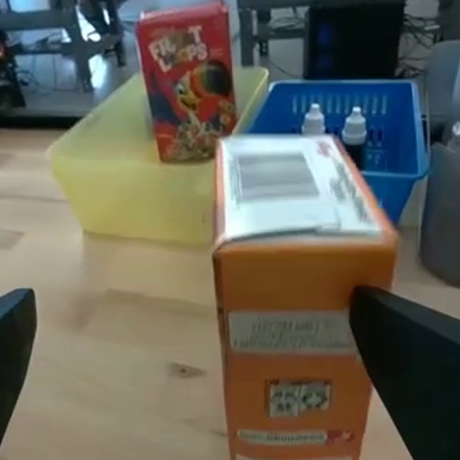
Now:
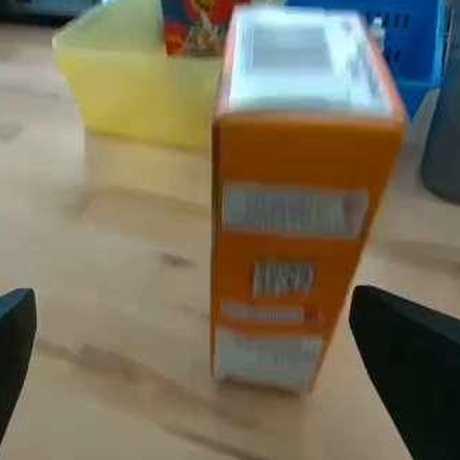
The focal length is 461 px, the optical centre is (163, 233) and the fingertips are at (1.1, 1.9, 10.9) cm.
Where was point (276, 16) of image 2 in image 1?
[257, 143]
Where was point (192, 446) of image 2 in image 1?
out of view
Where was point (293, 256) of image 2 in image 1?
[307, 376]
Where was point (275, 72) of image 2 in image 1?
[263, 200]
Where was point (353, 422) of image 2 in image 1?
out of view
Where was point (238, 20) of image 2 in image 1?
[223, 148]
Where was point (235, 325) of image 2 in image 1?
[256, 450]
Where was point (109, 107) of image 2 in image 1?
[105, 211]
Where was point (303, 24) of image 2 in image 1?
[282, 151]
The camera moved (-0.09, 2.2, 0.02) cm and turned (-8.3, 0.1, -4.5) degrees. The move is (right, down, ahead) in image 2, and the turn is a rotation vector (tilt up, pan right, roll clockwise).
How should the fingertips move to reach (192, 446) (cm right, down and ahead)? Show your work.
Match in image 1: out of view, so can't triangulate
Depth by eye ≈ 17.5 cm
Right of the camera = (x - centre x) × depth / focal length = (192 - 163) × 17.5 / 461 = 1.1 cm
Down from the camera = (y - centre y) × depth / focal length = (446 - 233) × 17.5 / 461 = 8.1 cm
From the fingertips = (right, down, depth) - fingertips = (1.1, 8.1, 17.5) - (1.1, 1.9, 10.9) = (0.0, 6.2, 6.6) cm
Is that point where the fingertips would close? no
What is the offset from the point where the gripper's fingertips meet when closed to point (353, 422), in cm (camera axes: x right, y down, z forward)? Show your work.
Match in image 1: out of view, so can't triangulate
Depth by eye ≈ 17.6 cm
Right of the camera = (x - centre x) × depth / focal length = (353 - 163) × 17.6 / 461 = 7.3 cm
Down from the camera = (y - centre y) × depth / focal length = (422 - 233) × 17.6 / 461 = 7.2 cm
From the fingertips = (right, down, depth) - fingertips = (7.3, 7.2, 17.6) - (1.1, 1.9, 10.9) = (6.2, 5.3, 6.7) cm
Is that point where the fingertips would close? no
